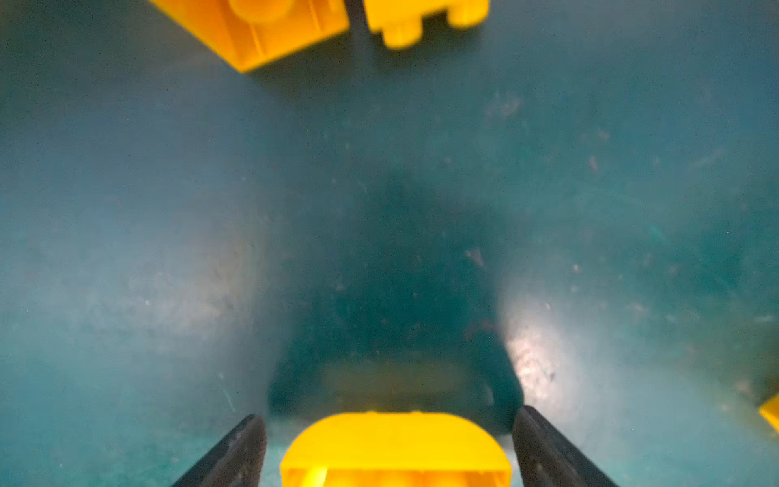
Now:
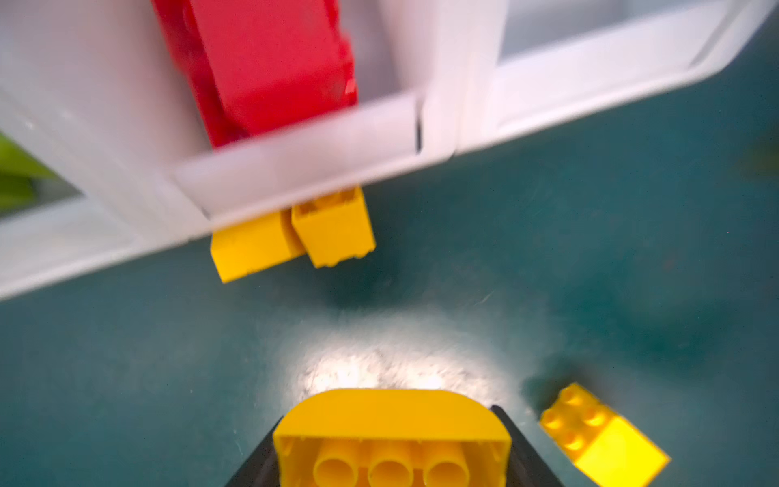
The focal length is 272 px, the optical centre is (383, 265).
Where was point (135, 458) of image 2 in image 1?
[76, 401]
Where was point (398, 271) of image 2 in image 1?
[537, 83]
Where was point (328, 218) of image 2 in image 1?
out of view
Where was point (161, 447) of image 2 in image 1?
[111, 388]
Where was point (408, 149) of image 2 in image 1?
out of view
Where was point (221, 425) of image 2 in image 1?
[199, 363]
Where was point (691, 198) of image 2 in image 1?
out of view
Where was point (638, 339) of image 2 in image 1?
out of view
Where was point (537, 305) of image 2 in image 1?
out of view
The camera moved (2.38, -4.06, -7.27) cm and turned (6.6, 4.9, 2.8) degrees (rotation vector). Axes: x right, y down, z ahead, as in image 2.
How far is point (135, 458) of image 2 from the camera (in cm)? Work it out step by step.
Match in image 1: (76, 401)
Lens distortion: small, but non-square pixels can throw off triangulation
Depth ≈ 15.8 cm
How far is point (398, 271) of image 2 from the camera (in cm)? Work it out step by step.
Match in image 1: (537, 83)
Lens distortion: small, but non-square pixels can throw off triangulation
Depth ≈ 15.2 cm
